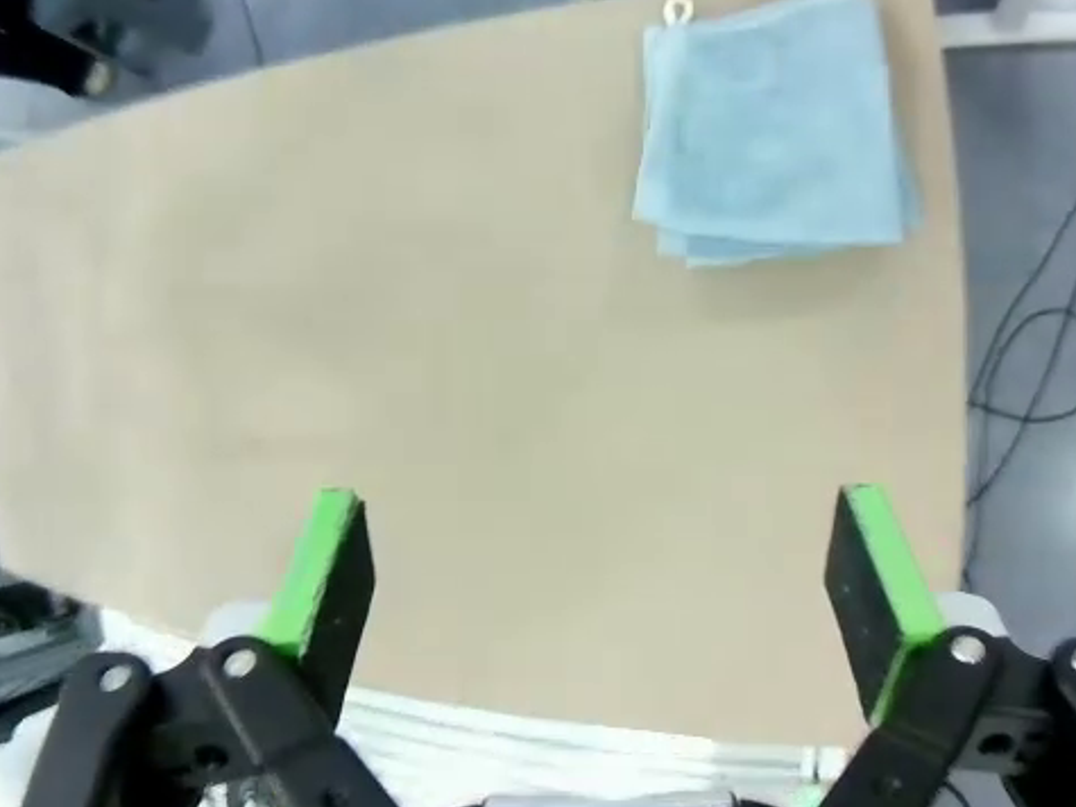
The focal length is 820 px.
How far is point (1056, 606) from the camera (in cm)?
123.7
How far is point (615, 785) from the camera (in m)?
0.753
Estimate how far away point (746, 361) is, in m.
0.590
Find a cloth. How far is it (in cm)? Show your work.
Location: (771, 153)
Endpoints: (642, 164), (890, 110)
Apparent size = sqrt((890 - 642)^2 + (164 - 110)^2) = 254 px
True size: about 18.2 cm
Depth = focal length * true size / apparent size = 820 * 18.2 / 254 = 58.8 cm
